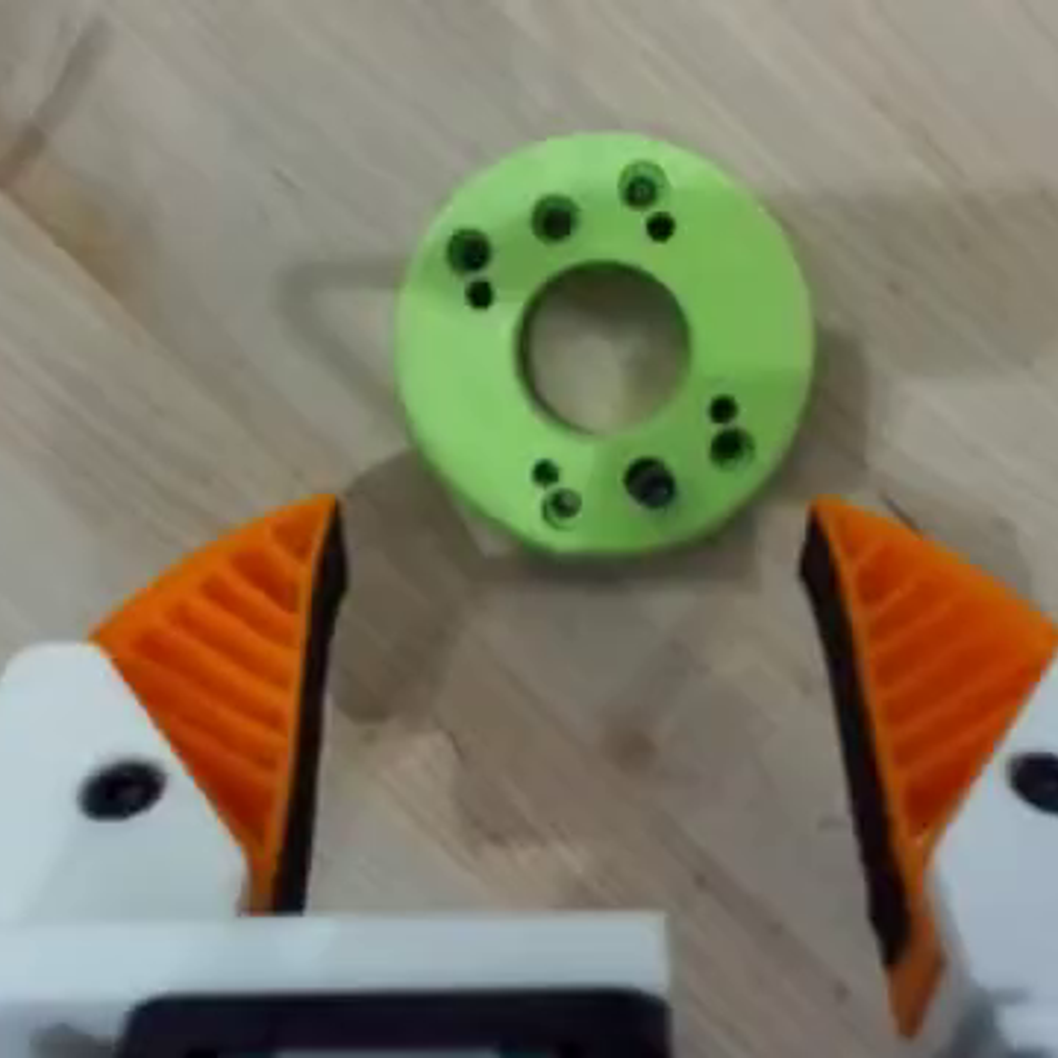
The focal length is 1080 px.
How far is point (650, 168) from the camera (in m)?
0.220
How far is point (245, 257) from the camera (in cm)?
24.5
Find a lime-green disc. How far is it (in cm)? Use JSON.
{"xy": [589, 201], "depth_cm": 22.0}
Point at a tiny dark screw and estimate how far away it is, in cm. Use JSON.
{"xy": [119, 794], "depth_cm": 15.3}
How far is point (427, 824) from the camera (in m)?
0.265
